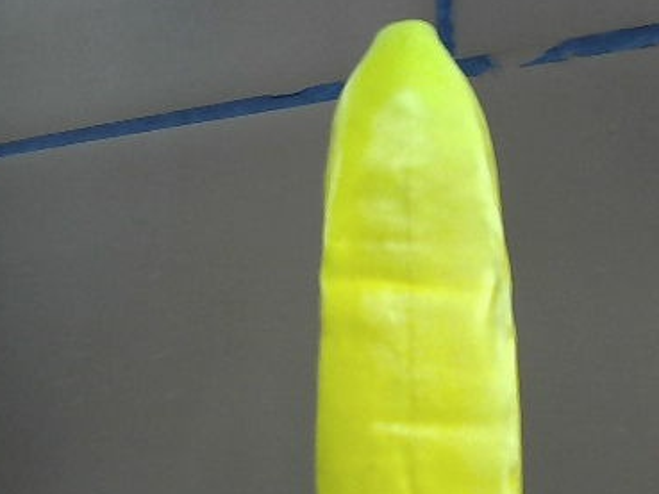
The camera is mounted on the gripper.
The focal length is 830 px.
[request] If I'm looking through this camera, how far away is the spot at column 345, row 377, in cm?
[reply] 13 centimeters
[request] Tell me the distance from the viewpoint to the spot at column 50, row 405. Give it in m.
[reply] 0.56 meters
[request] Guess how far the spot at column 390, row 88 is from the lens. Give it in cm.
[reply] 14 centimeters
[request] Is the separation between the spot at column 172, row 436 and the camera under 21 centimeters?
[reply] No
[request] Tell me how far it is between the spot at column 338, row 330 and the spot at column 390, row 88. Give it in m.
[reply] 0.04 meters
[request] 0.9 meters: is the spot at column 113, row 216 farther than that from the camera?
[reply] No
